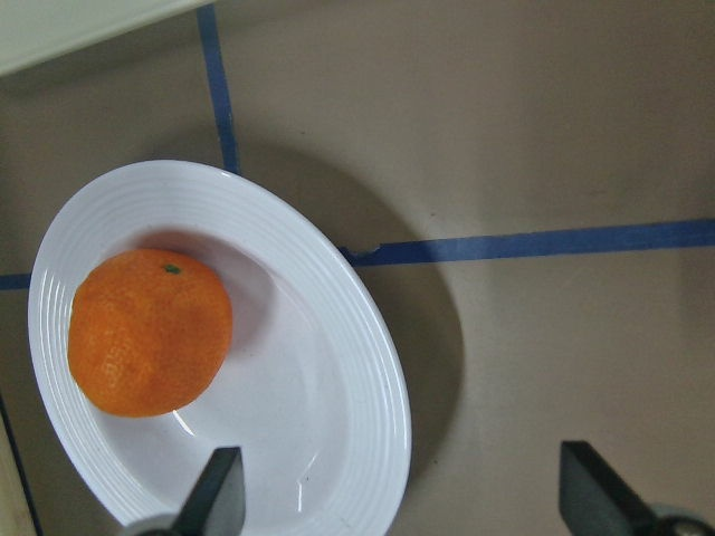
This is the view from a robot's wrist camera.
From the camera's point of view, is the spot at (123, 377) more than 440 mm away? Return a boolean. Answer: False
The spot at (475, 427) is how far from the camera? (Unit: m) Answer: It's about 0.235 m away.
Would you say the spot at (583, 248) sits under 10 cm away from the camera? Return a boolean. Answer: False
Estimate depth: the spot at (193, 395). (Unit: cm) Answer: 23.4 cm or so.
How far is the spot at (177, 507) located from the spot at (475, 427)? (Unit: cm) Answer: approx 17.2 cm
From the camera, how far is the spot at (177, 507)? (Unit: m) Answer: Roughly 0.286 m.
